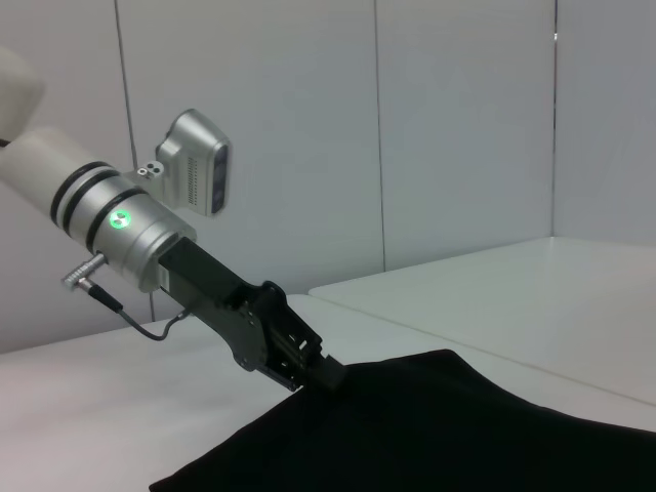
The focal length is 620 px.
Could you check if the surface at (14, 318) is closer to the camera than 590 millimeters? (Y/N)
N
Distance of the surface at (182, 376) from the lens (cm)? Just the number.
61.5
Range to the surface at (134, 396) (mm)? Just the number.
575
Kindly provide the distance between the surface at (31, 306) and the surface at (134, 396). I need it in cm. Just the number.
30.1
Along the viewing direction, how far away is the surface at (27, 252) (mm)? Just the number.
781
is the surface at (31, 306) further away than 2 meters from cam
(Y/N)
N
